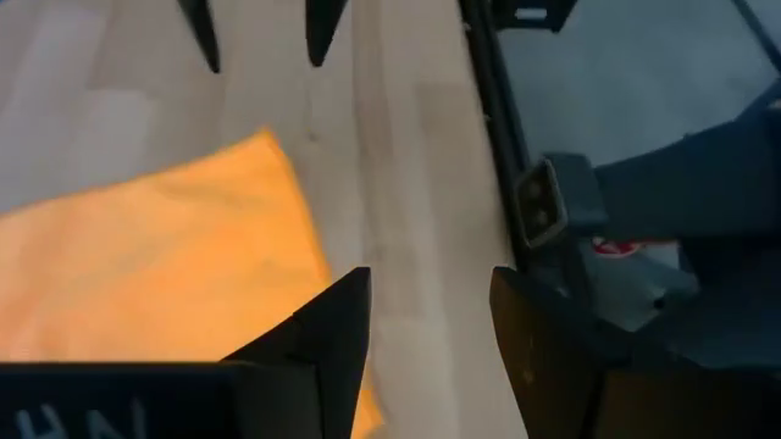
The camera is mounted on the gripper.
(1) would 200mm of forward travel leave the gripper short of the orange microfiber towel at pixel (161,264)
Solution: No
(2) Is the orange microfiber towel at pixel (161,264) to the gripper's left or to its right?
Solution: Left
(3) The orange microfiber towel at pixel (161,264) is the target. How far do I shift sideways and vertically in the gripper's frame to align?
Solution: Left by 147mm, down by 46mm
